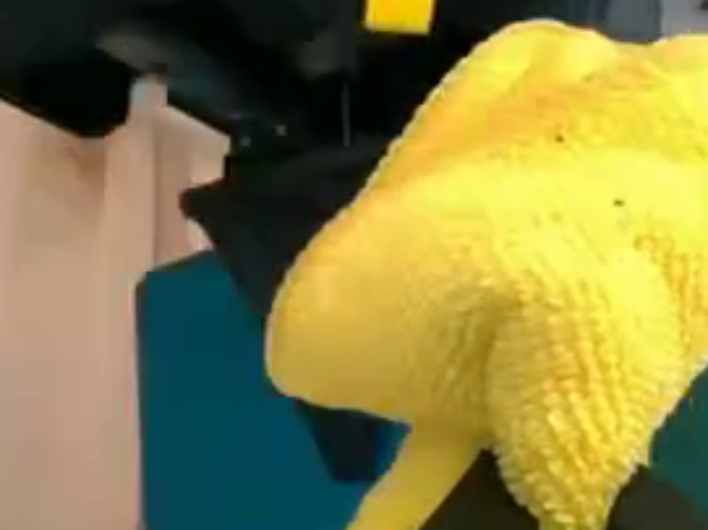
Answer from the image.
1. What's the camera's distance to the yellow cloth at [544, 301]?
83 millimeters
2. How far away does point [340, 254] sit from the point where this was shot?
97 millimeters
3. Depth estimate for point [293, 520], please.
212 millimeters
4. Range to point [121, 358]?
411 millimeters
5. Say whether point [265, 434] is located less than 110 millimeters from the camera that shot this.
no
